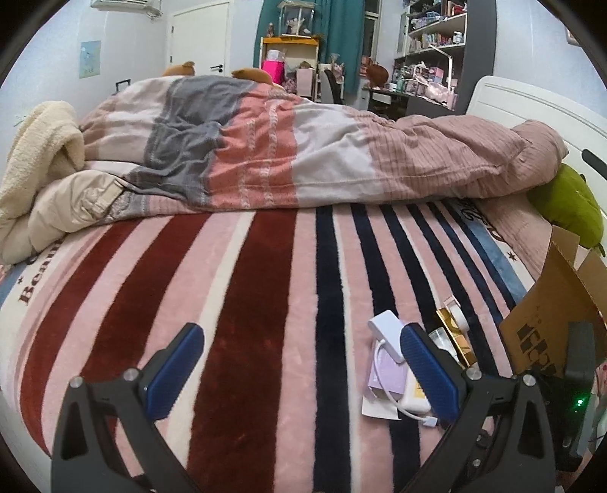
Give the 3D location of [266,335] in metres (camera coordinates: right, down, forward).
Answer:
(-0.036, 0.080, 0.226)

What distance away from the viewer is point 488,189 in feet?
1.430

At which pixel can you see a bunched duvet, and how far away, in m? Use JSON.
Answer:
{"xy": [304, 144], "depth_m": 0.397}

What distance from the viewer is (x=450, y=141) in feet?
1.305

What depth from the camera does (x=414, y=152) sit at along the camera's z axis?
40.6 cm

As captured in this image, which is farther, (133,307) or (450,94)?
(450,94)

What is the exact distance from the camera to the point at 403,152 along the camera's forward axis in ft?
1.286

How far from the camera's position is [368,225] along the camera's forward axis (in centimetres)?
40.3

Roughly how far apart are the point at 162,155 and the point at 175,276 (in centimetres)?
28.3

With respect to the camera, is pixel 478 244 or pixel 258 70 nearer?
pixel 478 244

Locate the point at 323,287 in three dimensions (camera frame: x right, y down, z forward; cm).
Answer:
(2.5, 3.8, 28.3)

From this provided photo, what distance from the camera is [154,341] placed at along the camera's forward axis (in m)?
0.197

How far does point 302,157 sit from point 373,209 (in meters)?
0.180

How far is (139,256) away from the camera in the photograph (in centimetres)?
28.2

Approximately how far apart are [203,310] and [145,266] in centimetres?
12.3

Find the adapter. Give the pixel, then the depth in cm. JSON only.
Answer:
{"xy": [387, 330], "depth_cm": 20.2}

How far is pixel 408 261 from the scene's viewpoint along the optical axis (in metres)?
0.338

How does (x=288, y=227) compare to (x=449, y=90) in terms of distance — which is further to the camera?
(x=449, y=90)

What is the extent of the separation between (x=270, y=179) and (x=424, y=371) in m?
0.370

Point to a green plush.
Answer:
(569, 205)
